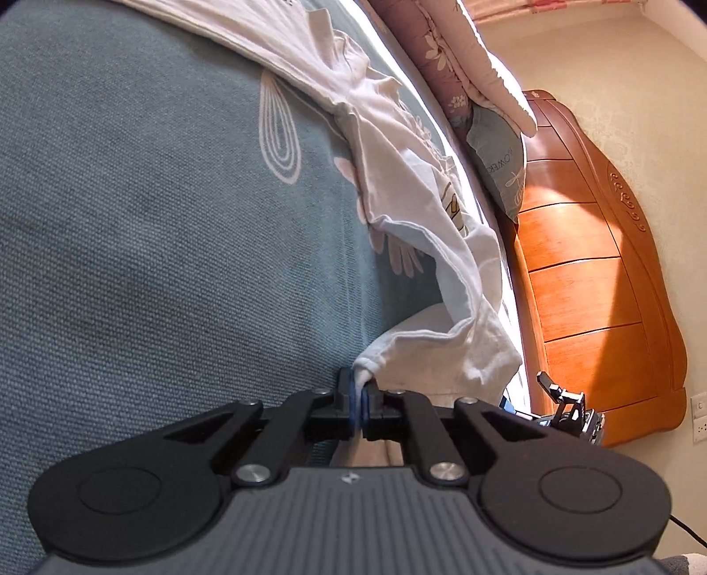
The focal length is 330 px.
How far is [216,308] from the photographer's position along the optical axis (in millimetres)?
106

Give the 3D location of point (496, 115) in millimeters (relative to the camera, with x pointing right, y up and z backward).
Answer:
(484, 611, -896)

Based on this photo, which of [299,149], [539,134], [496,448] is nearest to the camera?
[496,448]

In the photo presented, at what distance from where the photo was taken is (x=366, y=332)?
184 millimetres

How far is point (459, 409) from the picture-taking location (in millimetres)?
91

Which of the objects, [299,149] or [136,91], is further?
[299,149]

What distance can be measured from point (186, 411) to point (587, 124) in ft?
6.415

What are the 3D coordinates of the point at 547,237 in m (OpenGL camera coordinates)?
(0.718, 0.225, -1.032)

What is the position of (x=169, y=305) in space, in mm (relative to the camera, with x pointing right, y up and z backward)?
(-56, -2, -91)

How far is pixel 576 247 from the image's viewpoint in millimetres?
970

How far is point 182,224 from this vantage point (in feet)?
0.324

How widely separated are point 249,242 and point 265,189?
29 millimetres

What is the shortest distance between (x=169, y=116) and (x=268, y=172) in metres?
0.055

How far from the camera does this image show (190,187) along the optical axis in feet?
0.339

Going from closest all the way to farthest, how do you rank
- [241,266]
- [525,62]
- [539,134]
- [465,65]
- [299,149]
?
[241,266]
[299,149]
[465,65]
[539,134]
[525,62]

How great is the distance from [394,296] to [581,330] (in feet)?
3.145

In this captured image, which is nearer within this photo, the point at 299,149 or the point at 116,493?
the point at 116,493

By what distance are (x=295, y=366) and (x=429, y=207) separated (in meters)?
0.162

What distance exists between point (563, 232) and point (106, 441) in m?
1.301

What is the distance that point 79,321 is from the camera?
65mm

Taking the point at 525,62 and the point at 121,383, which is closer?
the point at 121,383

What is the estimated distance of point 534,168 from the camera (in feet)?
3.820

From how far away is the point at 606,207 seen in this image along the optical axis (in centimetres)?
98.6
